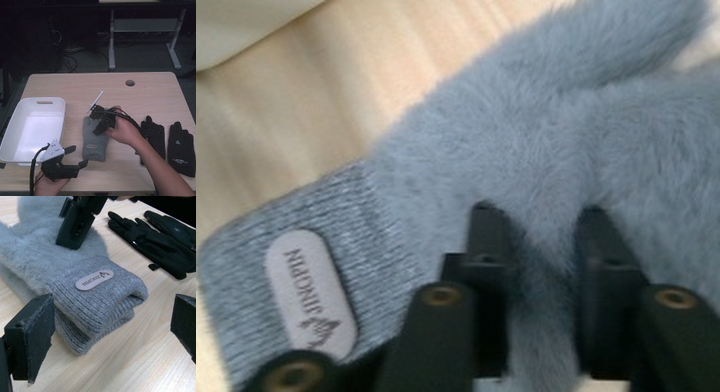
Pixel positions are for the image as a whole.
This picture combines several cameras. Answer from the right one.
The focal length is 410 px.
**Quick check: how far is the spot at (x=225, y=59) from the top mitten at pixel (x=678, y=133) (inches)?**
About 7.7 in, straight-line.

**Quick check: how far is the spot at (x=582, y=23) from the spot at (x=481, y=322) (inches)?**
About 4.5 in, straight-line.

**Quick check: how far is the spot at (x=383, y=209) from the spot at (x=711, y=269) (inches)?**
About 3.7 in, straight-line.

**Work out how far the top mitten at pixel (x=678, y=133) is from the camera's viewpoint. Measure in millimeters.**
Maybe 115 mm.

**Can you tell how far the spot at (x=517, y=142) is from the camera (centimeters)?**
I'd say 12.6 cm.

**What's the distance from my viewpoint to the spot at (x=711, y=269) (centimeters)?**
Depth: 10.6 cm.

